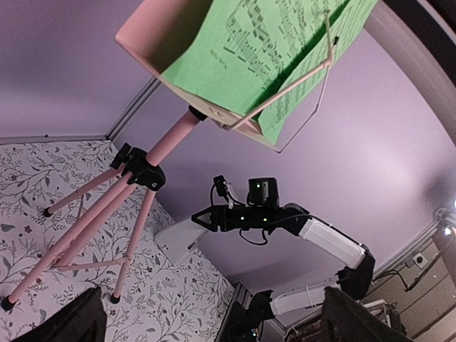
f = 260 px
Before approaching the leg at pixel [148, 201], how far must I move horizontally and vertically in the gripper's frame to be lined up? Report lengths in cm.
Left 8.8 cm, down 9.1 cm
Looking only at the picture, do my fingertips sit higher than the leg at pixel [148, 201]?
No
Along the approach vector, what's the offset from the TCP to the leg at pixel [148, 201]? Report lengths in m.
~0.230 m
